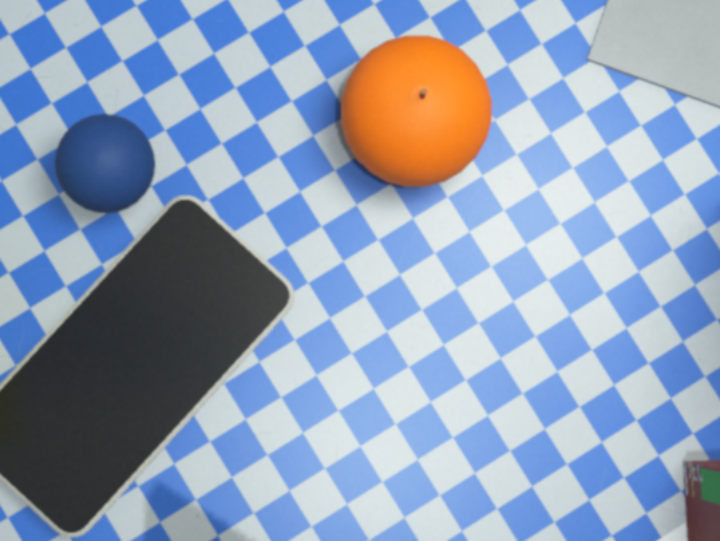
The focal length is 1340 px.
[request] What's the camera's distance to the phone at column 127, row 366?
(A) 13.9 inches
(B) 23.0 inches
[reply] (B)
[request] How far away does the ball at column 105, row 164 sit from the point where this was shot?
(A) 22.0 inches
(B) 45.2 inches
[reply] (A)
[request] how far the ball at column 105, row 164 from the point at column 115, row 418
(A) 2.8 inches
(B) 6.9 inches
(C) 4.4 inches
(D) 11.0 inches
[reply] (C)
[request] Depth to the point at column 364, row 102, please.
(A) 33.2 inches
(B) 21.9 inches
[reply] (B)
[request] Find the depth of the point at column 249, row 239.
(A) 12.4 inches
(B) 23.6 inches
[reply] (B)
